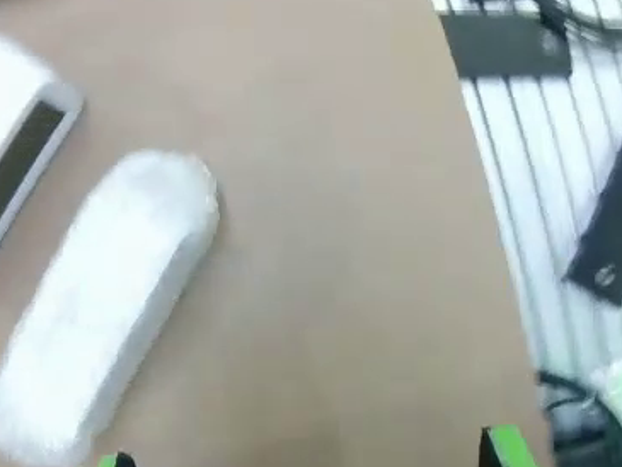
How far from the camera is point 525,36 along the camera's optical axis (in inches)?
19.64

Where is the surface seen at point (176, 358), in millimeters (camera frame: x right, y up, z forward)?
(-78, -73, 349)

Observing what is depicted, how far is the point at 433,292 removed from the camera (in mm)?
357

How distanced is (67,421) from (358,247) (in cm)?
18.6

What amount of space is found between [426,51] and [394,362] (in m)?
0.187

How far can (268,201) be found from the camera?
1.162ft

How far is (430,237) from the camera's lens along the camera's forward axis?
0.358m

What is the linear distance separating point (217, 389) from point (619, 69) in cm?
45.6

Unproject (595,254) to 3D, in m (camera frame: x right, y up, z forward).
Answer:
(0.246, -0.015, 0.496)

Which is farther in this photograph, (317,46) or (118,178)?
(317,46)

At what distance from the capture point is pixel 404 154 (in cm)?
35.9

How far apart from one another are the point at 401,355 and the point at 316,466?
84 mm

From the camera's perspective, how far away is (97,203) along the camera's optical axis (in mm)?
273

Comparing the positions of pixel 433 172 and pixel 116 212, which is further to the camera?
pixel 433 172

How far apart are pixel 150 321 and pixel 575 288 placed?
0.375 m

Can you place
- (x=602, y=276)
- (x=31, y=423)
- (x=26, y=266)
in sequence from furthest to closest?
1. (x=602, y=276)
2. (x=26, y=266)
3. (x=31, y=423)

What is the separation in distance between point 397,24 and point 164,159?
173mm

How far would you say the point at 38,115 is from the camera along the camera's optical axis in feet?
0.985

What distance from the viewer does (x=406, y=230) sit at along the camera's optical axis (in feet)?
1.173

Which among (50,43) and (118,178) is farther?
(50,43)

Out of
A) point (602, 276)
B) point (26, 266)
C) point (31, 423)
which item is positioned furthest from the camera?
point (602, 276)

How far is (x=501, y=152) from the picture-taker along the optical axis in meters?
0.508

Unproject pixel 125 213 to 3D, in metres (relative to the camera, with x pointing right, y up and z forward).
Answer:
(-0.084, 0.010, 0.272)
